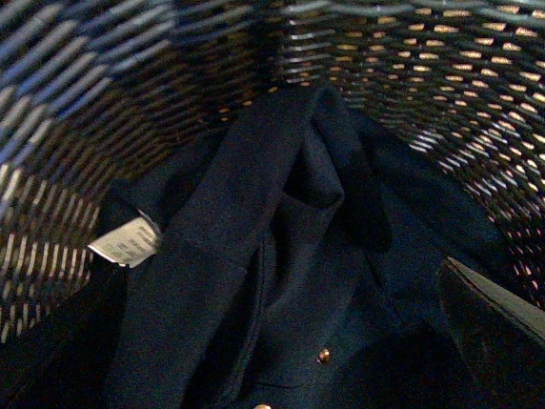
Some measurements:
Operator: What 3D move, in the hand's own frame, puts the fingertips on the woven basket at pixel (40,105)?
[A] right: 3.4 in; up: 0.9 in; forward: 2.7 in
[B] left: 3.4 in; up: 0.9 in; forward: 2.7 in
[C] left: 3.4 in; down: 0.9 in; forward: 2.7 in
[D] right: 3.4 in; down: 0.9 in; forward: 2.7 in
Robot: B
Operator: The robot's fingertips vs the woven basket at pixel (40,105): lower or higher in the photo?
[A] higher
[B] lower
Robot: B
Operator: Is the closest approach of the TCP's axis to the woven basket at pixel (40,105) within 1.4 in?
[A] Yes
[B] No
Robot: B
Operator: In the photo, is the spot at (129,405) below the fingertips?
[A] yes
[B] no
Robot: A
